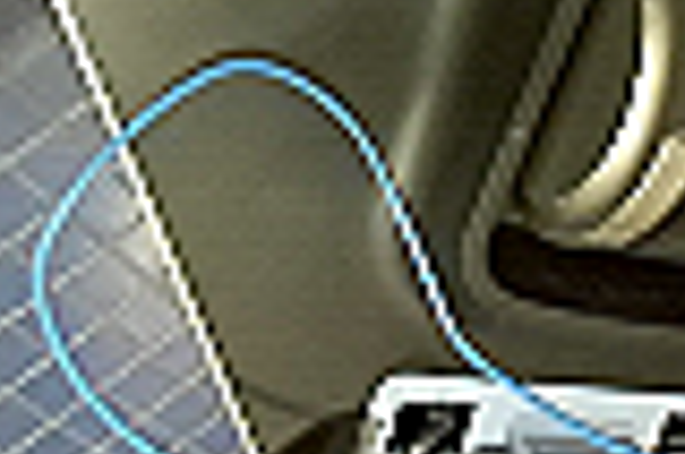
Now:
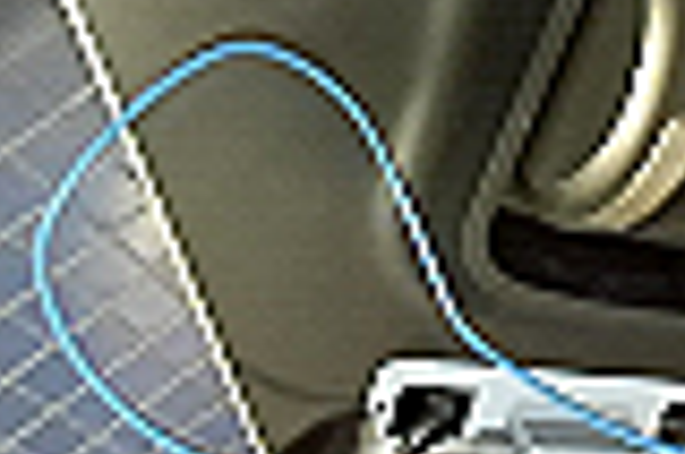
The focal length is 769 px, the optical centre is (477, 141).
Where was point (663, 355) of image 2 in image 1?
[663, 368]
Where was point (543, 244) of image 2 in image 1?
[543, 260]
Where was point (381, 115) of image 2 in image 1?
[380, 133]
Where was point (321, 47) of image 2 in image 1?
[319, 64]
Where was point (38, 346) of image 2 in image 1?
[40, 355]
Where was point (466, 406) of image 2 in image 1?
[466, 422]
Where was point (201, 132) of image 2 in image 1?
[200, 150]
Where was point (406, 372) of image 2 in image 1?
[406, 389]
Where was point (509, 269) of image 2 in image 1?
[509, 286]
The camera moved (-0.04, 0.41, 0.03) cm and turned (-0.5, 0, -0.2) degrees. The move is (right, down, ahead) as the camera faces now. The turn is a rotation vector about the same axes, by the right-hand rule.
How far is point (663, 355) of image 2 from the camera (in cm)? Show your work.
Same point in image 1: (663, 368)
Lens distortion: small
Corrected for the turn = (663, 368) rotated by (0.5, 0, 0.2) degrees = (662, 361)
Disparity in y = 361 - 355 = 6 px, too small to triangulate
Estimated depth ≈ 40.8 cm
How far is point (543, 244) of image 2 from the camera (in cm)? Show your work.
Same point in image 1: (543, 260)
Lens distortion: small
Corrected for the turn = (543, 260) rotated by (0.5, 0, 0.2) degrees = (543, 253)
Disparity in y = 253 - 244 = 9 px, too small to triangulate
Estimated depth ≈ 36.7 cm
